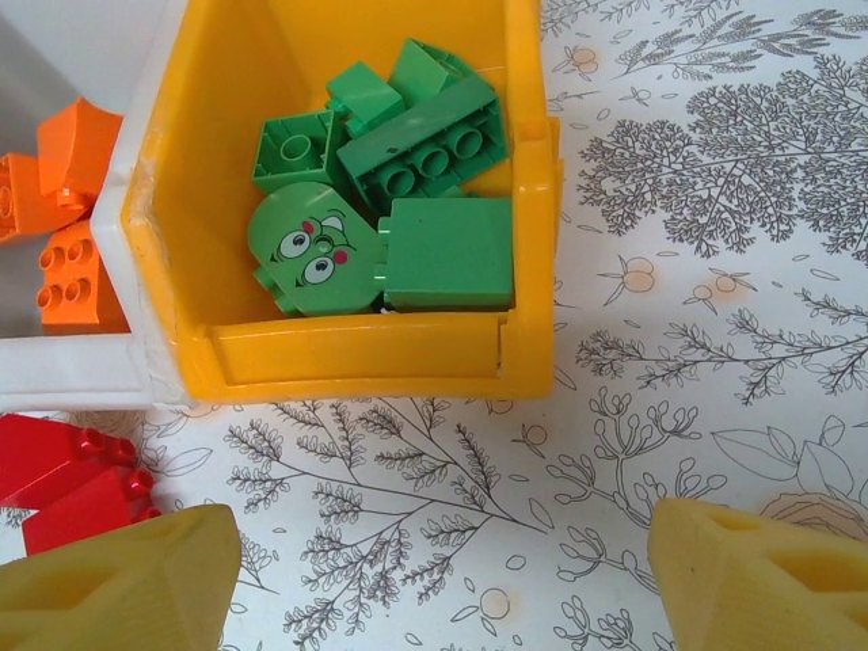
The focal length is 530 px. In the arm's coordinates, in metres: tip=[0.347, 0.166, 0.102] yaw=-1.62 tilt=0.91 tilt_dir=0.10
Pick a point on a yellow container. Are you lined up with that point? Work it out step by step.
Yellow container: at (251, 61)
Going straight down, the gripper lands at: (495, 551)
Gap right in the image ≈ -0.079 m
Gap up in the image ≈ 0.179 m
Image right, in the arm's axes = (cos(yaw), sin(yaw)) = (cos(-1.62), sin(-1.62)) = (-0.049, -0.999)
Image up, in the arm's axes = (-sin(yaw), cos(yaw)) = (0.999, -0.049)
Move = gap right * image right + gap up * image up = -0.079 * (-0.049, -0.999) + 0.179 * (0.999, -0.049) = (0.183, 0.070) m
Goal = tip + move = (0.347, 0.166) + (0.183, 0.070) = (0.530, 0.236) m
Distance to move = sqrt(0.183^2 + 0.070^2) = 0.196 m
Lined up (within 0.02 m)? 0.196 >= 0.02, so no
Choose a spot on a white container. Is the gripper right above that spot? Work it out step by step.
White container: at (95, 372)
Going straight down, the gripper lands at: (495, 551)
Gap right in the image ≈ -0.129 m
Gap up in the image ≈ 0.058 m
Image right, in the arm's axes = (cos(yaw), sin(yaw)) = (cos(-1.62), sin(-1.62)) = (-0.049, -0.999)
Image up, in the arm's axes = (-sin(yaw), cos(yaw)) = (0.999, -0.049)
Move = gap right * image right + gap up * image up = -0.129 * (-0.049, -0.999) + 0.058 * (0.999, -0.049) = (0.064, 0.126) m
Goal = tip + move = (0.347, 0.166) + (0.064, 0.126) = (0.411, 0.292) m
Distance to move = sqrt(0.064^2 + 0.126^2) = 0.141 m
Lined up (within 0.02 m)? 0.141 >= 0.02, so no
